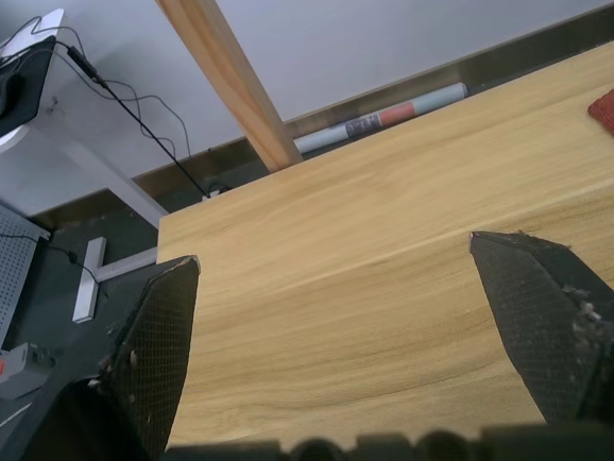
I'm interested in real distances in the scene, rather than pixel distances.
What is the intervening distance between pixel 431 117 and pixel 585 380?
0.972 feet

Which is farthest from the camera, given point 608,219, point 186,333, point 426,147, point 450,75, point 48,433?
point 450,75

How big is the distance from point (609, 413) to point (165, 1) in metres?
0.29

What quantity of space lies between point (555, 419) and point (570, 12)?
1.18 meters

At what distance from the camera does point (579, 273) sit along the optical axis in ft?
0.24

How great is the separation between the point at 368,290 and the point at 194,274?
18.3cm

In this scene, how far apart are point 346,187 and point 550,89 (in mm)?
165

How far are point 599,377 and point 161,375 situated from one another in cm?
7.5

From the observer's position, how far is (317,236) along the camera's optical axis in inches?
12.37

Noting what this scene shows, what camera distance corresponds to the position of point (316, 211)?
32.8 cm

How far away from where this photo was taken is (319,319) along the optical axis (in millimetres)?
275

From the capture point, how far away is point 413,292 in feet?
0.85

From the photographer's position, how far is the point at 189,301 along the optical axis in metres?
0.10

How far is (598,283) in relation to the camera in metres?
0.07

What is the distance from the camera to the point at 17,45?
841 mm

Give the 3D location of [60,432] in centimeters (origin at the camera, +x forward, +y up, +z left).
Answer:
(6.5, -3.3, 4.0)

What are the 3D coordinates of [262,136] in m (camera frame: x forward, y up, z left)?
(0.329, 0.075, 0.034)

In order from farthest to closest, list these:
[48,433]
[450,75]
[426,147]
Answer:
[450,75]
[426,147]
[48,433]

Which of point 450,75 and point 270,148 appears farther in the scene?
point 450,75

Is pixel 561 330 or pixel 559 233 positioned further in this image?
pixel 559 233

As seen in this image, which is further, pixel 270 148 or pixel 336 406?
pixel 270 148

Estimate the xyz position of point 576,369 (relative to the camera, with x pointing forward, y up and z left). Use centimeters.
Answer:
(6.8, -2.3, -4.5)

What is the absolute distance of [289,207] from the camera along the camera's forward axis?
34.0 cm
